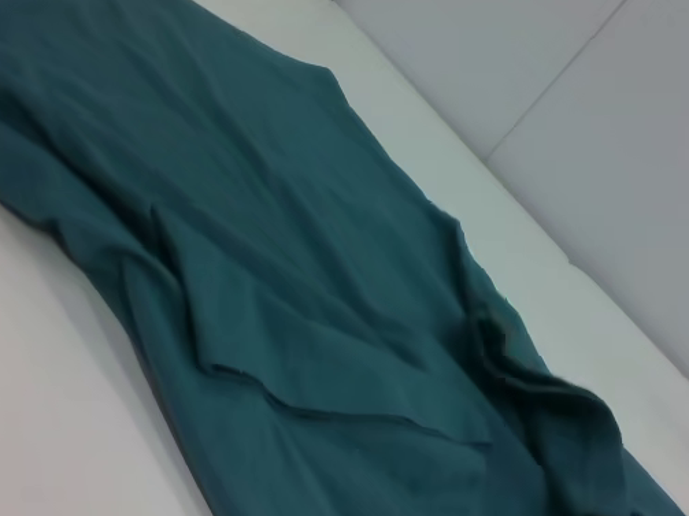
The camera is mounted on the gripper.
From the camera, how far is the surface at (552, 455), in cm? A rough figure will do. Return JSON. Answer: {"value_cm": 49}
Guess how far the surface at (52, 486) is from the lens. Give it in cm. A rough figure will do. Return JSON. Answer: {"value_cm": 25}
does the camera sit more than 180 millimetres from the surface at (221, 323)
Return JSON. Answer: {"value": true}
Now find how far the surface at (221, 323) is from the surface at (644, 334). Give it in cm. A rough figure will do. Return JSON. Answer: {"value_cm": 73}
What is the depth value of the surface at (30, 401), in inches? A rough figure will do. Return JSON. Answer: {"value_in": 11}
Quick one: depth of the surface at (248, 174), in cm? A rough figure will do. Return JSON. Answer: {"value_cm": 53}
